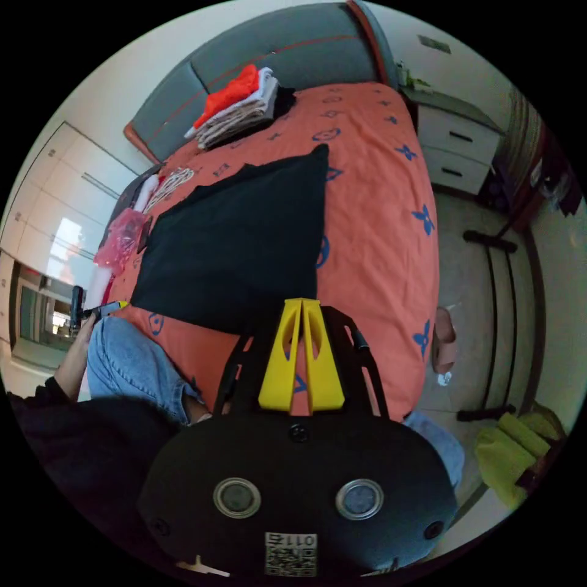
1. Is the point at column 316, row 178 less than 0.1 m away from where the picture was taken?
No
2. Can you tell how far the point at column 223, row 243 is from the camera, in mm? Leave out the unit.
338
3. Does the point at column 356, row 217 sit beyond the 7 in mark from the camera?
Yes
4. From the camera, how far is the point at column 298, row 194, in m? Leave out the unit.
0.304
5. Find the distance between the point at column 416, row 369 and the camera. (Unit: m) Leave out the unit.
0.210
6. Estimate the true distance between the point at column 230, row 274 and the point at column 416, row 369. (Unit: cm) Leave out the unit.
36.2
